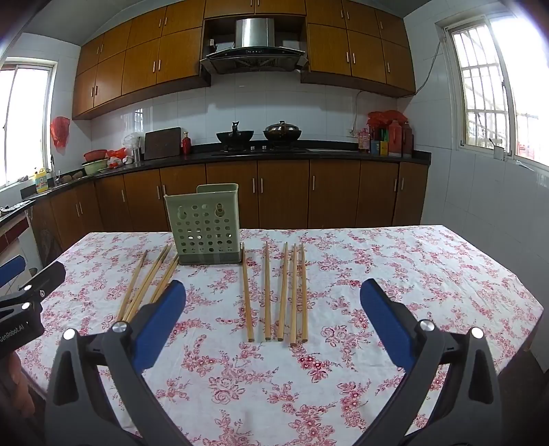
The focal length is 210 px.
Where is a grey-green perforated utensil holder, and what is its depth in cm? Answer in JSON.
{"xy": [205, 217], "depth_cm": 35.8}
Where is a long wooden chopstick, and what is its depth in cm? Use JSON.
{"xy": [284, 265], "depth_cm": 38.4}
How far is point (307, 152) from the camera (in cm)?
153.3
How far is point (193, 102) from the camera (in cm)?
172.8
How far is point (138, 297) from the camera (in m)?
0.283
